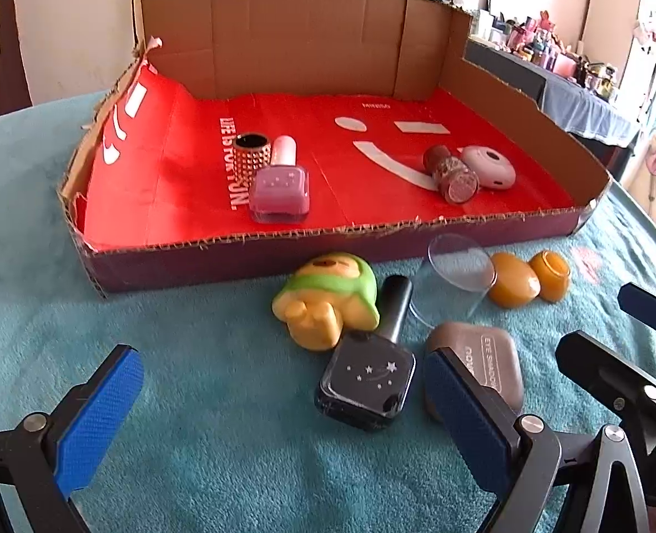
quick check: point x=393, y=446 or point x=505, y=328 closer to cam? Answer: Point x=393, y=446
Work out how far point x=473, y=96 is from the camera's viewpoint. Use centimeters. Answer: 33.6 cm
Report the depth value at point x=443, y=34. Use centimeters. Answer: 33.2 cm
From where the camera is, is point x=42, y=8 the more distant one compared to point x=91, y=258? Answer: Yes
